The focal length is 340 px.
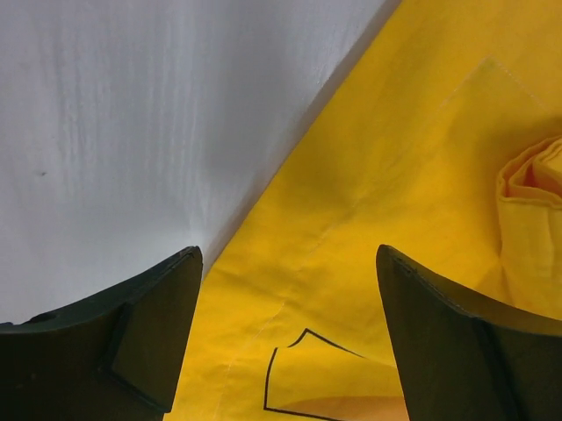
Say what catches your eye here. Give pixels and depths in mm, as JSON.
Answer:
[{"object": "cloth", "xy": [395, 175], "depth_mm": 157}]

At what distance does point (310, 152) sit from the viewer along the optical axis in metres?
0.14

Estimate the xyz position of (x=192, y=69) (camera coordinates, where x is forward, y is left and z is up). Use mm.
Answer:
(120, 33, 50)

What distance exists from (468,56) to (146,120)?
0.13 m

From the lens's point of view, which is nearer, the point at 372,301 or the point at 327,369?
the point at 372,301

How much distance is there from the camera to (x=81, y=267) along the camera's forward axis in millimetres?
159

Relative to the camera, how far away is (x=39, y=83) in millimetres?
116

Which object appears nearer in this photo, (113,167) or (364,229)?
(113,167)

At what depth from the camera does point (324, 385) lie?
0.24 metres

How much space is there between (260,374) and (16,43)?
0.21 m

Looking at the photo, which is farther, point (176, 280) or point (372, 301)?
point (372, 301)

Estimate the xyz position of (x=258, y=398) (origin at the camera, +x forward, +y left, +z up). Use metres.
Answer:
(0.241, 0.019, -0.133)

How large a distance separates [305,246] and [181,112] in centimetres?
8.4

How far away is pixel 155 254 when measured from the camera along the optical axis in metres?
0.16

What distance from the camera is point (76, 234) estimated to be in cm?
15.0

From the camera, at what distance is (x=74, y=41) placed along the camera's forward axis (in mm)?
111

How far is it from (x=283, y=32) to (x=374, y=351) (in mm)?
199

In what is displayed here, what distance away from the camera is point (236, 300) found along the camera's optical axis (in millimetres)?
183
